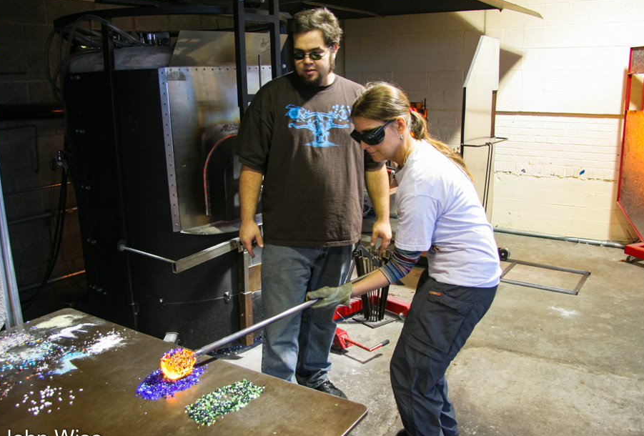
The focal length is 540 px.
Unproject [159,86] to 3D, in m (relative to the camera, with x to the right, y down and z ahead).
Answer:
(-0.82, -0.67, 2.75)

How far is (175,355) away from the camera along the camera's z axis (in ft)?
5.34

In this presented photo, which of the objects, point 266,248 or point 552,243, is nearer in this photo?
point 266,248

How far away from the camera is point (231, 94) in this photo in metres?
2.97

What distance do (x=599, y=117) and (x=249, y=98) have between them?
383 centimetres

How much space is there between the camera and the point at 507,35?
555cm

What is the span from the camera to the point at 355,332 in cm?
348

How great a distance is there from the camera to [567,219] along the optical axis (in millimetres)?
5570

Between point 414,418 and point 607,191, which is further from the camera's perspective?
point 607,191

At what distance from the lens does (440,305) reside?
1.87 m

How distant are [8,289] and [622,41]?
17.4ft

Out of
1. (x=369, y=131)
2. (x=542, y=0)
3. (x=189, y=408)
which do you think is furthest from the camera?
(x=542, y=0)

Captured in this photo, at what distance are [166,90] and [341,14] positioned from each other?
3643 millimetres

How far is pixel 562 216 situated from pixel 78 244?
4588 mm

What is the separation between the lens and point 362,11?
219 inches

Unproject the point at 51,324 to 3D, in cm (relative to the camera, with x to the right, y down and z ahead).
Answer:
(-99, 39, 196)

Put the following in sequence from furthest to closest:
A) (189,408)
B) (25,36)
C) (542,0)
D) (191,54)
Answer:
(542,0)
(25,36)
(191,54)
(189,408)

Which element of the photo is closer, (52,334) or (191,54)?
(52,334)

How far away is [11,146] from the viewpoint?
3.62m

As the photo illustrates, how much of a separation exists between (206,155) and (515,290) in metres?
2.69

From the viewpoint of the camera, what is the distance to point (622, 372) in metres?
3.01

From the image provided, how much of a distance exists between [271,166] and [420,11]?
13.4 ft

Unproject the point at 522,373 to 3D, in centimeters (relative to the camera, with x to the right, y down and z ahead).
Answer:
(111, 86, 300)
